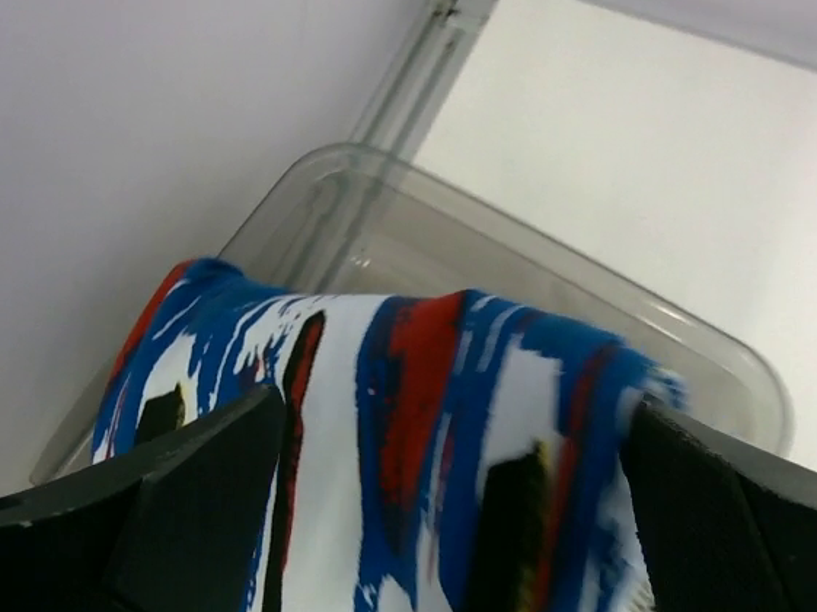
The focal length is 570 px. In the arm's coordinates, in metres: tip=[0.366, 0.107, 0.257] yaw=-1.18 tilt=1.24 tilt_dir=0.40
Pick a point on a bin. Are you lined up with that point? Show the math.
Bin: pixel (548, 267)
Going straight down, the gripper lands at: (455, 485)
Offset right in the picture ~ 0.054 m
Offset up in the picture ~ 0.111 m
Picture right, in the arm's axes = (cos(yaw), sin(yaw)) = (cos(-1.18), sin(-1.18)) = (0.381, -0.925)
Picture up, in the arm's axes = (-sin(yaw), cos(yaw)) = (0.925, 0.381)
Move = offset right * picture right + offset up * picture up = 0.054 * (0.381, -0.925) + 0.111 * (0.925, 0.381) = (0.123, -0.008) m
New position = tip + move = (0.366, 0.107) + (0.123, -0.008) = (0.489, 0.099) m
Length of the move = sqrt(0.123**2 + (-0.008)**2) = 0.123 m
Lined up (within 0.02 m)? 0.123 >= 0.02, so no
